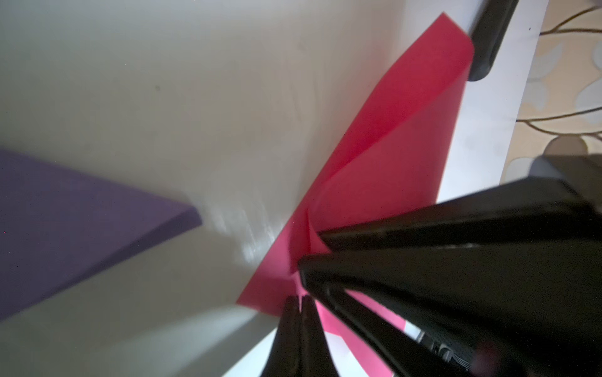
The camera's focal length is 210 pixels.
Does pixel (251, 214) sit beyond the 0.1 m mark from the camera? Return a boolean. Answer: False
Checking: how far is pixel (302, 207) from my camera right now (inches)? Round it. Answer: 3 in.
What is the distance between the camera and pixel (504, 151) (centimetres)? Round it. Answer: 39 cm.
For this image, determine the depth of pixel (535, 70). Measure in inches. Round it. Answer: 15 in.
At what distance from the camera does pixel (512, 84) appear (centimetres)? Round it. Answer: 29 cm.
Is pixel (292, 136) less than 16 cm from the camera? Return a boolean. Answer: True
